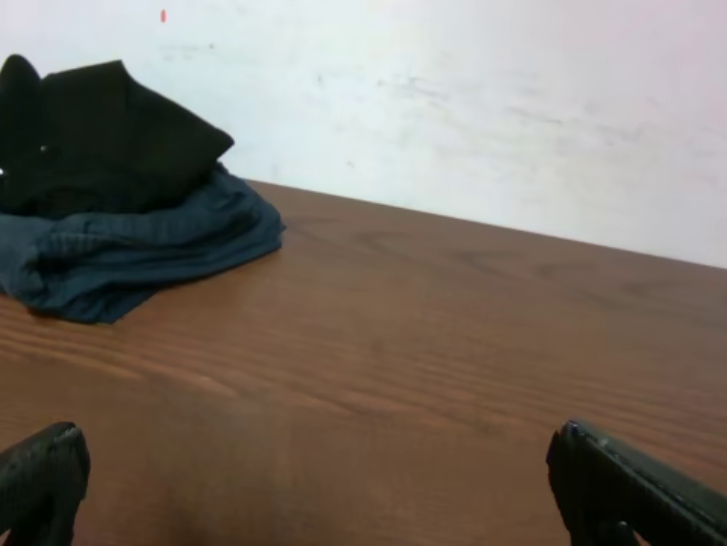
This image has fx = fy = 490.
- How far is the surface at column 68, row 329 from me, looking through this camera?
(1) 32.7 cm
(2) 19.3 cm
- 1
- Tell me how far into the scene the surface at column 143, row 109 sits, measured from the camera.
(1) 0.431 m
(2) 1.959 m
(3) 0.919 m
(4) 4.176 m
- 1
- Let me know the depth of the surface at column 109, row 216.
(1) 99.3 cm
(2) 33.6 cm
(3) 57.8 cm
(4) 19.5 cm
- 2
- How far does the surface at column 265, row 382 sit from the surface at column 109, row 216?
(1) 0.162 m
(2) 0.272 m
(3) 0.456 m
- 1
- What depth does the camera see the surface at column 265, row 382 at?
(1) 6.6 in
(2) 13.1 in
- 2
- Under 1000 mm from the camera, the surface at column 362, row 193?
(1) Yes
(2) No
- 1
